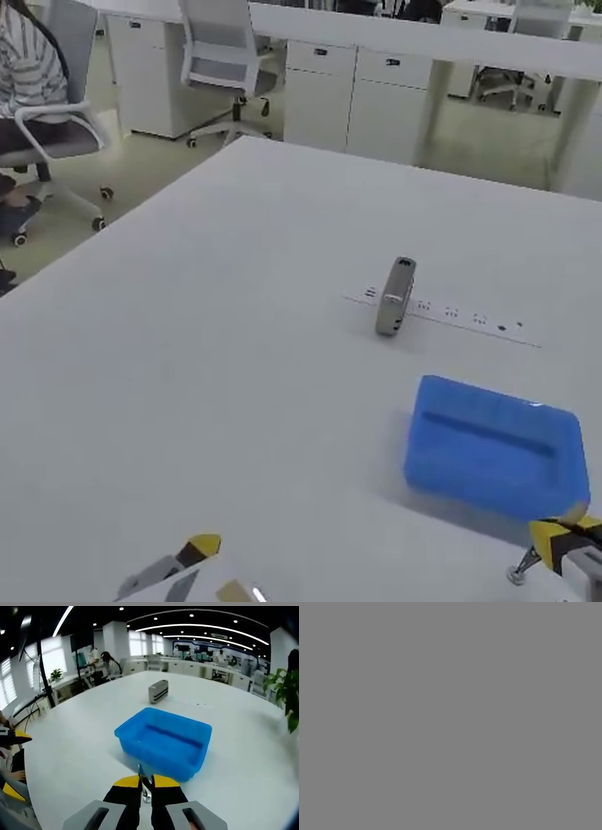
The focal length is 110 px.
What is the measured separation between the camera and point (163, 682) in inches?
16.93

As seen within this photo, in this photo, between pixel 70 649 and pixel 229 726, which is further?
pixel 70 649

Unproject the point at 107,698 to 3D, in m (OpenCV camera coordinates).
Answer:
(-0.196, -0.092, 0.497)

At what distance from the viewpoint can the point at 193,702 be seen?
0.42 m

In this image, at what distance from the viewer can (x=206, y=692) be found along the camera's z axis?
528 millimetres

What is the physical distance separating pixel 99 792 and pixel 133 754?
0.10 m

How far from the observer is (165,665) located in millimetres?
2742

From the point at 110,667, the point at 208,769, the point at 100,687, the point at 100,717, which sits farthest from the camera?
the point at 110,667

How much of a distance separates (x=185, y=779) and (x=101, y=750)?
0.617 feet

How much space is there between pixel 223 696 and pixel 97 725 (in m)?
0.59

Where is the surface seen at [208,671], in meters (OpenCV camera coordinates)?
(2.292, -1.814, 3.615)

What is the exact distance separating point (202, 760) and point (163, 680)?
382mm

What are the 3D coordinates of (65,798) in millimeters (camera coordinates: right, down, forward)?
(-156, 149, 122)

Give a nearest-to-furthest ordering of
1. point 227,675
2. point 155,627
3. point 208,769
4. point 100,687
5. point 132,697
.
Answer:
point 208,769 < point 132,697 < point 100,687 < point 227,675 < point 155,627

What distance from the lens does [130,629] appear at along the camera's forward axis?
429.5 cm

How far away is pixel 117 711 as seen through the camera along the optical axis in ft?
1.26

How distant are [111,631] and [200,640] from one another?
442.5 cm

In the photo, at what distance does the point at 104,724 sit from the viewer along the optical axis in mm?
323

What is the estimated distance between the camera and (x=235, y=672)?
1.74m

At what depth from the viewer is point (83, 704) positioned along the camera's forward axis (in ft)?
1.55

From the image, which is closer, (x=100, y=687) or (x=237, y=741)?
(x=237, y=741)

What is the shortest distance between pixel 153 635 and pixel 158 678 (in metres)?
6.20
